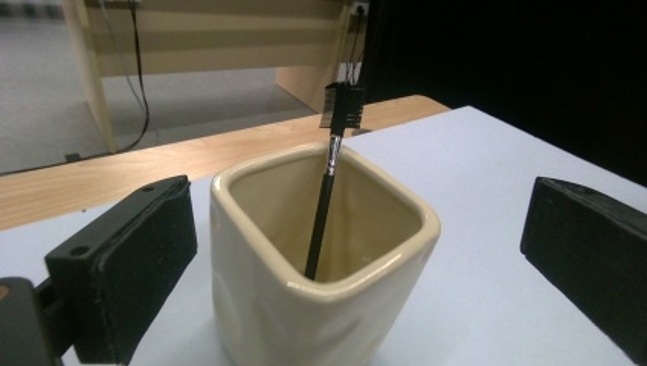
camera-to-brush seen at 324,202 distance - 16.7 cm
foreground pick, pixel 389,223 vs pixel 121,211 - Pixel 121,211
depth at pixel 434,171 - 39.7 cm
front-most of pixel 299,43, pixel 247,107 - Pixel 299,43
depth reading for pixel 284,203 - 18.1 cm
estimated depth of pixel 148,331 - 19.0 cm
pixel 148,331 → pixel 389,223 length - 15.2 cm
